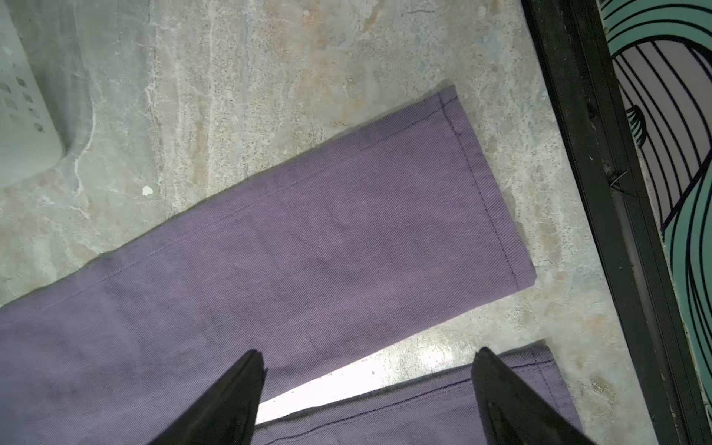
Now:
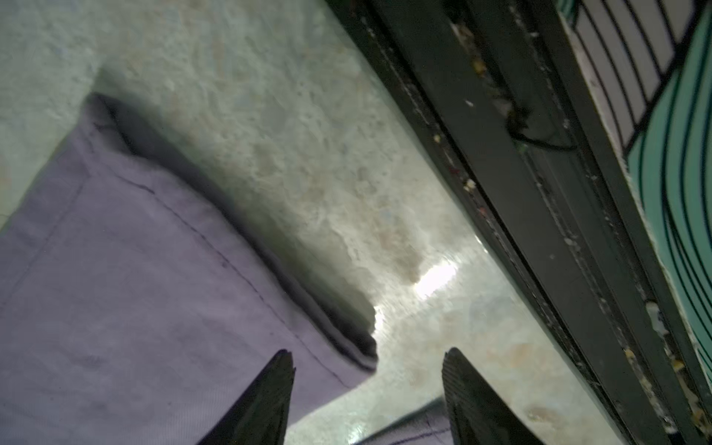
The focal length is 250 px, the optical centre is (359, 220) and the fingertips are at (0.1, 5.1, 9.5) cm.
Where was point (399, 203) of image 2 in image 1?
[553, 191]
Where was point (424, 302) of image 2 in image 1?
[547, 259]
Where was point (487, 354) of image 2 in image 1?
[575, 315]
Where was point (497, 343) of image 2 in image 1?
[584, 308]
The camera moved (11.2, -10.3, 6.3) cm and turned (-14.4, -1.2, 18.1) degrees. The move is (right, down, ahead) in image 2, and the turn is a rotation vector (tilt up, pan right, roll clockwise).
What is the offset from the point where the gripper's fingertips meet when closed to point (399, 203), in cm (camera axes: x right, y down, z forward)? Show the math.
Match in image 1: (553, 191)
Lens distortion: small
With the camera's turn undone = (553, 191) rotated by (14.4, 1.2, -18.1) degrees = (550, 55)
Disparity in x = 550 - 399 = 151 px
Pixels from centre = 550 - 359 = 191 px
Depth = (focal length * move right - pixels from centre * move ahead) / disparity = (250 * 11.2 - 191 * 6.3) / 151 = (2800 - 1203.3) / 151 = 1596.7 / 151 = 10.6 cm
Right of the camera = (x - centre x) * depth / focal length = (399 - 359) * 10.6 / 250 = 1.7 cm
Down from the camera = (y - centre y) * depth / focal length = (203 - 220) * 10.6 / 250 = -0.7 cm
From the fingertips = (right, down, depth) - fingertips = (1.7, -0.7, 10.6) - (0.1, 5.1, 9.5) = (1.6, -5.8, 1.1) cm
Would the fingertips close on that exact spot? no
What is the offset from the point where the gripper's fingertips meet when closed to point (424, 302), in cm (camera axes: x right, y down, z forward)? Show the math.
Match in image 1: (547, 259)
Lens distortion: small
With the camera's turn undone = (547, 259) rotated by (14.4, 1.2, -18.1) degrees = (553, 133)
Disparity in y = 133 - 302 = -169 px
Pixels from centre = 133 - 220 = -87 px
Depth = (focal length * move down - pixels from centre * move ahead) / disparity = (250 * (-10.3) - (-87) * 6.3) / (-169) = (-2575 - (-548.1)) / (-169) = -2026.9 / (-169) = 12.0 cm
Right of the camera ≈ 3.1 cm
Down from the camera ≈ 3.7 cm
From the fingertips = (right, down, depth) - fingertips = (3.1, 3.7, 12.0) - (0.1, 5.1, 9.5) = (3.0, -1.4, 2.5) cm
Would the fingertips close on that exact spot? no
